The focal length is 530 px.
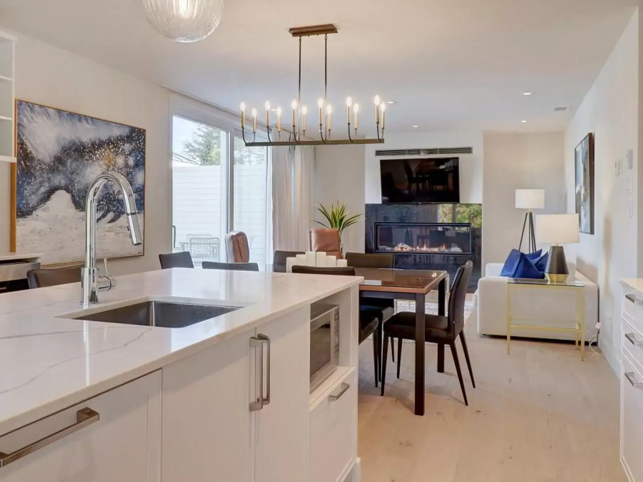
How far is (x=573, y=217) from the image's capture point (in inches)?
188

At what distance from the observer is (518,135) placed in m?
8.13

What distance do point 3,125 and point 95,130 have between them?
1038mm

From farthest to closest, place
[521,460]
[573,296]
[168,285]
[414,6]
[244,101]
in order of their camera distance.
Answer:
1. [244,101]
2. [573,296]
3. [414,6]
4. [521,460]
5. [168,285]

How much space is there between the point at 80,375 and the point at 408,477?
1.89 metres

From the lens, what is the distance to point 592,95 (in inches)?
198

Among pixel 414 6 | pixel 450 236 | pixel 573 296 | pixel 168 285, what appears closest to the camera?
pixel 168 285

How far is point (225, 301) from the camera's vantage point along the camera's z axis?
165 cm

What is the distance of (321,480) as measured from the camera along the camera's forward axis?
1.92 meters

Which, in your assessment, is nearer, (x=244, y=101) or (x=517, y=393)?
(x=517, y=393)

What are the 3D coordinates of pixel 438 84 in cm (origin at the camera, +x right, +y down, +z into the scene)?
(112, -151, 507)

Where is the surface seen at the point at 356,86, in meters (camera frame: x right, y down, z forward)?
(0.34, -1.51, 5.12)

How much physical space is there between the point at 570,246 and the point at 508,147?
218 cm

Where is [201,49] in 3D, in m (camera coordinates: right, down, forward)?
(-0.91, -1.46, 3.99)

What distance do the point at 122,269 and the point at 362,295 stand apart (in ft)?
7.67

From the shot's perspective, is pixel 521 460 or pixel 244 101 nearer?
pixel 521 460

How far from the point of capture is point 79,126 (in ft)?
13.6

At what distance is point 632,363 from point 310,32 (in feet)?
8.89

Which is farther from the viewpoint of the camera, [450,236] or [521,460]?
[450,236]

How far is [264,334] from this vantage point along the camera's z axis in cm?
144

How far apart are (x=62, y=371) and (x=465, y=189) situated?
7.78 m

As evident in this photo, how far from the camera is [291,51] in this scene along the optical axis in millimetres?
4014

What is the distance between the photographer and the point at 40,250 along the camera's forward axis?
3916 millimetres
